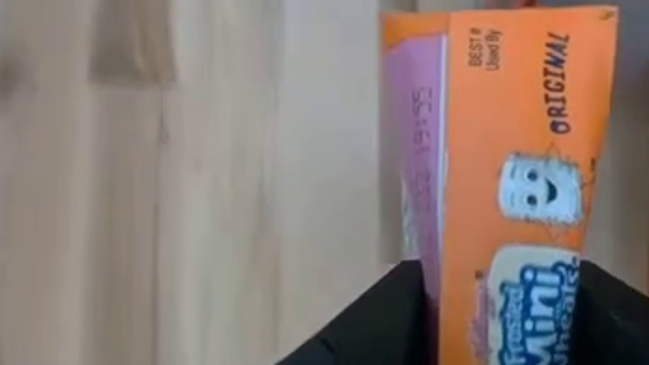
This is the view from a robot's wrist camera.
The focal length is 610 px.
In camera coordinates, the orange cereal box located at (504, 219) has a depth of 8 cm.
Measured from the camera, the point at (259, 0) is 29 cm away.
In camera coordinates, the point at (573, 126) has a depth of 8 cm.
